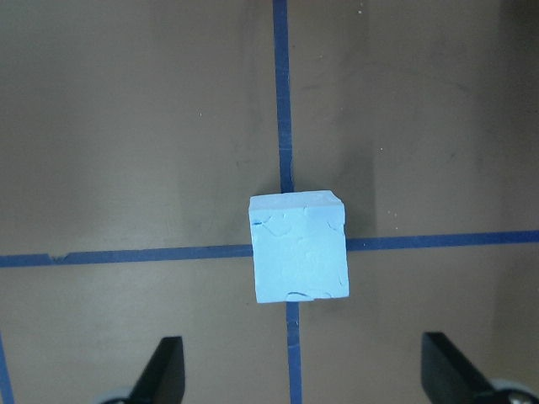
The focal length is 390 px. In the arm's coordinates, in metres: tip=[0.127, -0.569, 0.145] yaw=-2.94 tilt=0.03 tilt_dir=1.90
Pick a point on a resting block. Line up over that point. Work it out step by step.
Resting block: at (298, 239)
Where the gripper would land: (290, 275)
Offset right in the picture ≈ 0.006 m
Offset up in the picture ≈ 0.023 m
Picture right, in the arm's axes = (cos(yaw), sin(yaw)) = (cos(-2.94), sin(-2.94)) = (-0.980, -0.200)
Picture up, in the arm's axes = (-sin(yaw), cos(yaw)) = (0.200, -0.980)
Move = offset right × picture right + offset up × picture up = 0.006 × (-0.980, -0.200) + 0.023 × (0.200, -0.980) = (-0.001, -0.024) m
Target = tip + move = (0.127, -0.569) + (-0.001, -0.024) = (0.126, -0.593) m
Distance to move = √((-0.001)² + (-0.024)²) = 0.024 m
Lined up already (within 0.02 m)? 0.024 ≥ 0.02, so no
